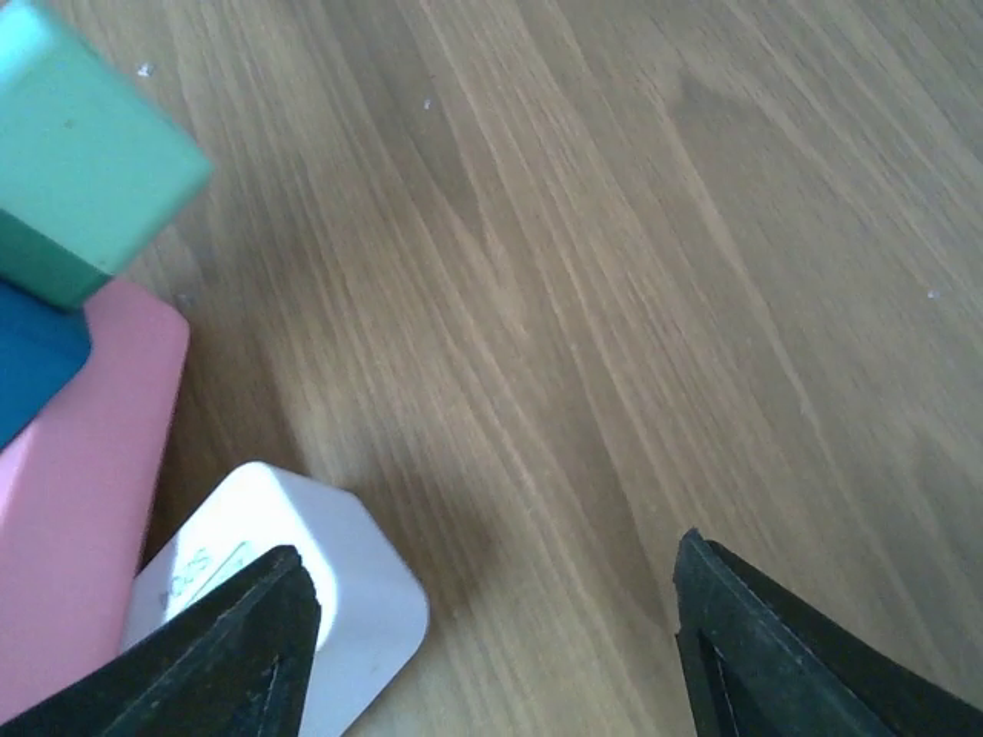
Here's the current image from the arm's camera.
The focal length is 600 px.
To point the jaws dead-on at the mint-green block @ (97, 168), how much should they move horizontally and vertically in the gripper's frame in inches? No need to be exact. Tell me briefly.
3 in left and 2 in up, then it's aligned.
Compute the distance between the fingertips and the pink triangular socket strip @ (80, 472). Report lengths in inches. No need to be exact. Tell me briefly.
Looks like 4 in.
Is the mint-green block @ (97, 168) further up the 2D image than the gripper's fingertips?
Yes.
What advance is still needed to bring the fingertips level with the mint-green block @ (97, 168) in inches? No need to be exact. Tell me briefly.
Approx. 2 in.
